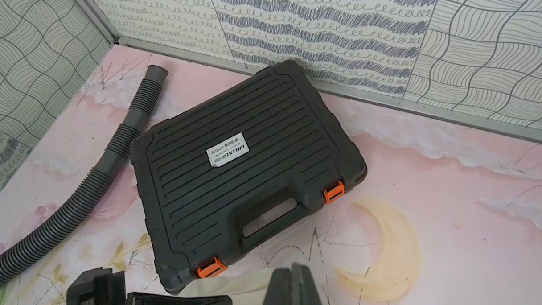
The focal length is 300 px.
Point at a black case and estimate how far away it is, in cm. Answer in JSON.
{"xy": [201, 202], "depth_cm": 49.3}
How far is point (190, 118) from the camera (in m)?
0.580
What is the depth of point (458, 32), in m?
0.474
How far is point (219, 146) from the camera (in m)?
0.543
